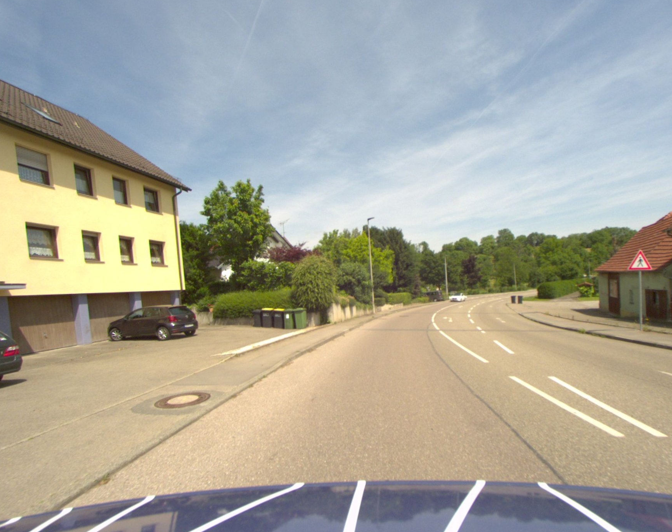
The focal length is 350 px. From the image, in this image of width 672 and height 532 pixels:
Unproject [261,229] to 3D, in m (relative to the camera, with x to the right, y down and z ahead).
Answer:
(-4.48, -2.15, 22.59)

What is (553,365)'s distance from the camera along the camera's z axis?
8.09 meters

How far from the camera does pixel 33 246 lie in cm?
1590

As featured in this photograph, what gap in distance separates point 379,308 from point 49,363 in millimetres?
27764

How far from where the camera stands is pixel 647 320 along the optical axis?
67.5 feet

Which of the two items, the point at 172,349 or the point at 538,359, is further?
the point at 172,349

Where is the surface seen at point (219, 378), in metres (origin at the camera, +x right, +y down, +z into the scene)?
(-2.44, 2.41, 7.46)

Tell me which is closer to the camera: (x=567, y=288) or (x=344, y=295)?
(x=344, y=295)

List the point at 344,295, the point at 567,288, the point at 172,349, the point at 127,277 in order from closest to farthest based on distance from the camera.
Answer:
the point at 172,349
the point at 127,277
the point at 344,295
the point at 567,288

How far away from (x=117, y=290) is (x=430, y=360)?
48.0 feet

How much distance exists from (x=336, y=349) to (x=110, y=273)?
37.6ft

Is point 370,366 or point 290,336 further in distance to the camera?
point 290,336

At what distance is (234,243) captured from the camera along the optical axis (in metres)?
21.3

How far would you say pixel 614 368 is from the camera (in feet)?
24.8

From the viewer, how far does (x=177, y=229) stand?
21032 mm

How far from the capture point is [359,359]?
966cm

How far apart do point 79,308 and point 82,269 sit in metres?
1.61

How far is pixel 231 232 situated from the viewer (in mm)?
20909

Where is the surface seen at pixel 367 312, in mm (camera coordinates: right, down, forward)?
(2805, 4035, 29797)

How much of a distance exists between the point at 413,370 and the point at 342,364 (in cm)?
188

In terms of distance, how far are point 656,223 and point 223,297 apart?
35.7 m

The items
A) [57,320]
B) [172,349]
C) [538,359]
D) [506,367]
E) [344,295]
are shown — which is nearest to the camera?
[506,367]

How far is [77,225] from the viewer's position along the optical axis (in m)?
15.5
